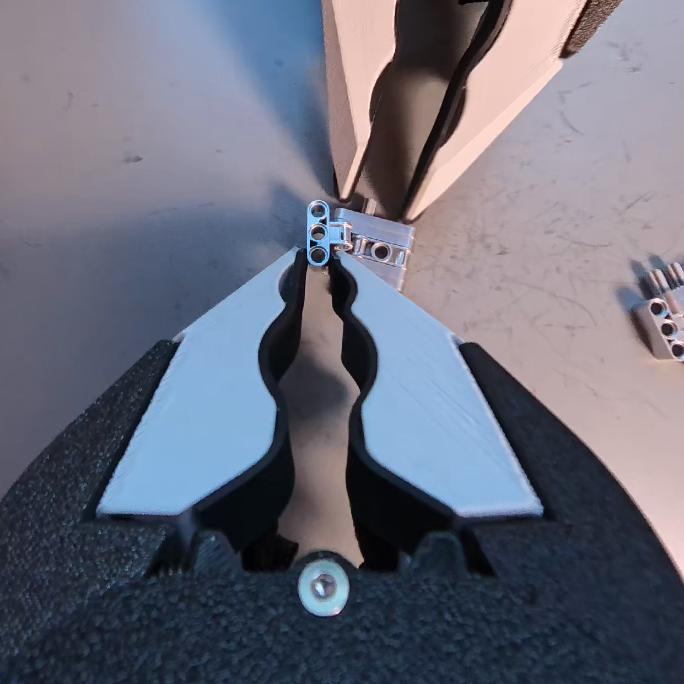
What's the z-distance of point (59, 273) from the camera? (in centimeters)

It's roughly 15.1 centimeters from the lens.

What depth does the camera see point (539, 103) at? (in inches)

Approximately 6.8 inches.

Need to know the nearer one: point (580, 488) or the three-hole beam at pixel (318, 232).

Point (580, 488) is closest.

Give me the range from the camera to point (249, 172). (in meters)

Looks like 0.160 meters.

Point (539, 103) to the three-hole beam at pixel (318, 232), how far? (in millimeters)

~107 millimeters

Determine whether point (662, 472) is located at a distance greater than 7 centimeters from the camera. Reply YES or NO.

YES

